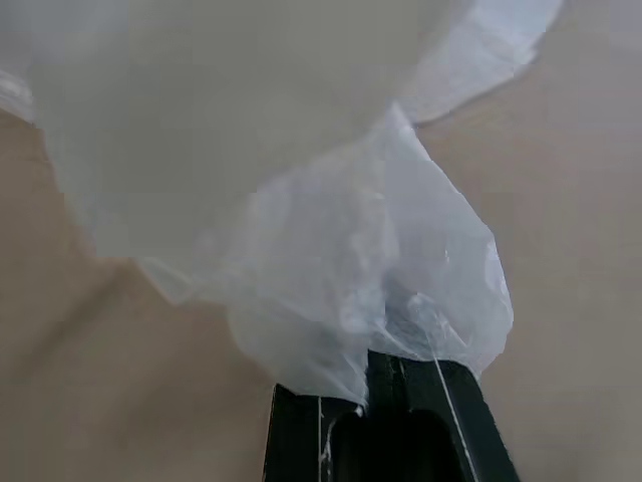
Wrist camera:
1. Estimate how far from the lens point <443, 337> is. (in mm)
Looks like 72 mm.
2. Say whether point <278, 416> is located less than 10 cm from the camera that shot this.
Yes.
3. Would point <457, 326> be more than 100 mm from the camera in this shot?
No.
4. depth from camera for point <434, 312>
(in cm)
About 7.5 cm.
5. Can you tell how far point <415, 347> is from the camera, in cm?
It's roughly 6.7 cm from the lens.
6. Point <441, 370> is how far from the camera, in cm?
The camera is 6.4 cm from point <441, 370>.
